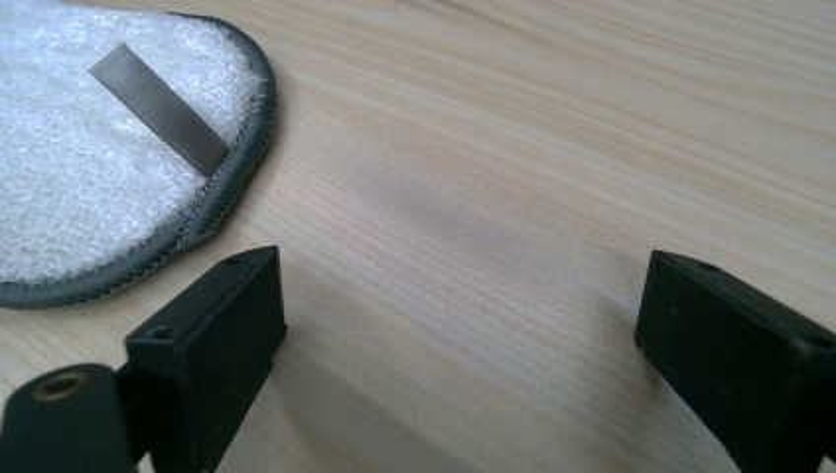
### Camera-to-small grey tag range? Roughly is fine. Spell it out.
eleven centimetres

### Would you mind estimating how wide the small grey tag is? Roughly is fine. Spell it out.
one centimetre

